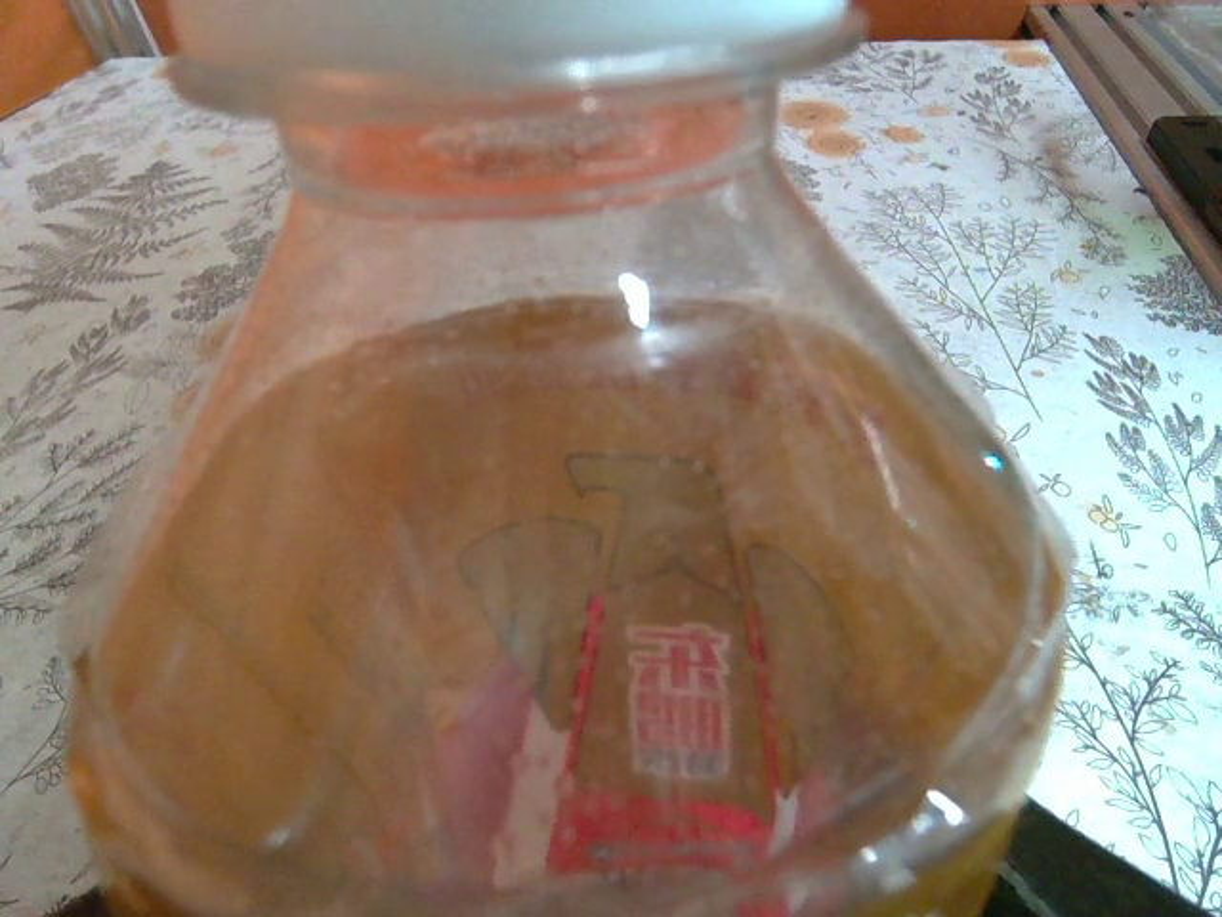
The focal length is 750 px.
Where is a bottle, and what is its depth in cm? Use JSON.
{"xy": [575, 564], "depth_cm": 21.0}
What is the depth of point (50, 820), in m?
0.178
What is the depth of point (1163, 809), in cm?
16.2
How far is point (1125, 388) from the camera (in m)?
0.255
